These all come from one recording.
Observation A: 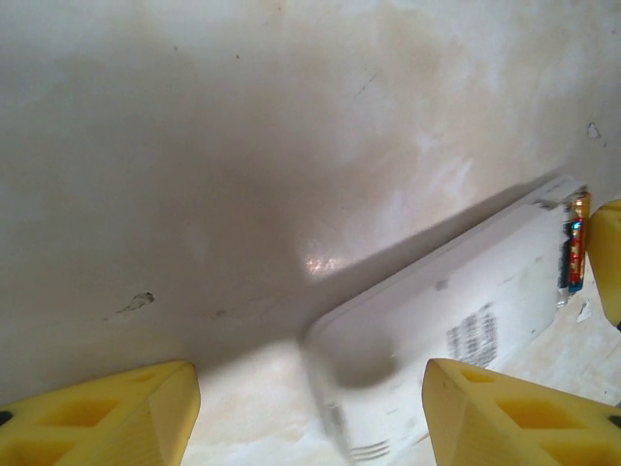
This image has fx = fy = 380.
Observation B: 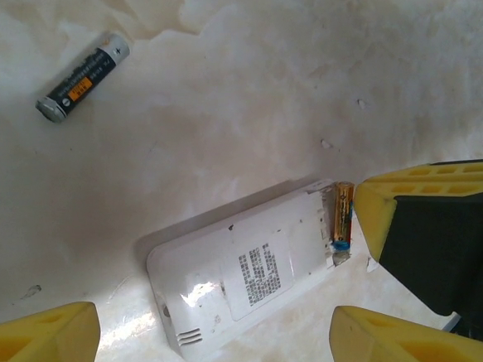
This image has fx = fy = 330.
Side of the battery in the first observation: right.
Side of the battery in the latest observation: left.
